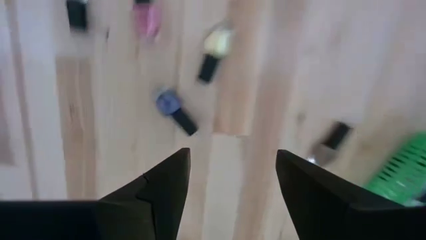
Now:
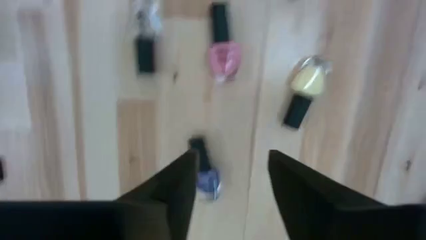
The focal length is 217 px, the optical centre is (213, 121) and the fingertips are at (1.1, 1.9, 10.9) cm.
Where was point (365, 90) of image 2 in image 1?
[264, 53]
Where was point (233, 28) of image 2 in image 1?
out of view
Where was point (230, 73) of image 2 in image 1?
[153, 33]
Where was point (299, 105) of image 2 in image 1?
[210, 62]
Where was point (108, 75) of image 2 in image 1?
[45, 32]
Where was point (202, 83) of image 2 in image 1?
[131, 41]
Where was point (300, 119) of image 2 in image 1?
[210, 74]
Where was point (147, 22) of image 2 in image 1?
out of view
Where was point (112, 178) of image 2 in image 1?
[55, 128]
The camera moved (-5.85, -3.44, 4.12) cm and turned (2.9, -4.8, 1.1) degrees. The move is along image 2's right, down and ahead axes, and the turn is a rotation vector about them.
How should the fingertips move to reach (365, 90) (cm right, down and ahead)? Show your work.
Same point in image 1: (264, 53)
Lens distortion: small
With the camera's turn undone = (264, 53) rotated by (-2.9, 4.8, -1.1) degrees = (281, 62)
Disparity in x = 281 - 365 = -84 px
Pixels from centre = 281 - 213 = 68 px
Depth = (focal length × move right - pixels from centre × move ahead) / disparity = (217 × (-5.85) - 68 × 4.12) / (-84) = (-1269.45 - 280.16) / (-84) = -1549.61 / (-84) = 18.4 cm
Right of the camera ≈ 13.0 cm
Down from the camera ≈ -2.7 cm
Offset = (right, down, depth) - fingertips = (13.0, -2.7, 18.4) - (1.1, 1.9, 10.9) = (11.9, -4.6, 7.5) cm
Between the fingers? no
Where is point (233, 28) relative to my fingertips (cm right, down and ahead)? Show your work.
Same point in image 1: out of view, so can't triangulate
Depth by eye ≈ 18.1 cm
Right of the camera = (x - centre x) × depth / focal length = (233 - 213) × 18.1 / 217 = 1.7 cm
Down from the camera = (y - centre y) × depth / focal length = (28 - 121) × 18.1 / 217 = -7.8 cm
Offset = (right, down, depth) - fingertips = (1.7, -7.8, 18.1) - (1.1, 1.9, 10.9) = (0.6, -9.7, 7.2) cm
Between the fingers? no
